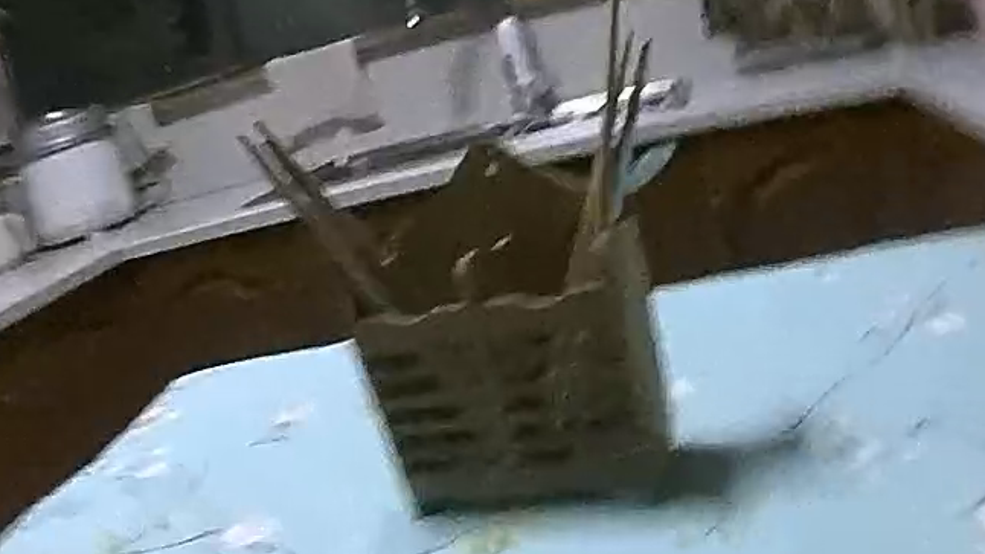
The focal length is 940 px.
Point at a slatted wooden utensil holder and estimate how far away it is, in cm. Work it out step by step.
Pixel: (499, 397)
Edge pixels: (390, 441), (656, 344)
Apparent size = √((656 - 390)² + (441 - 344)²) = 283 px
Actual size ≈ 15.2 cm
Distance = focal length · actual size / apparent size = 940 · 15.2 / 283 = 50.5 cm
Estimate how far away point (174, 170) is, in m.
2.240
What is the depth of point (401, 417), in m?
0.499
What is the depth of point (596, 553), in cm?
43.3
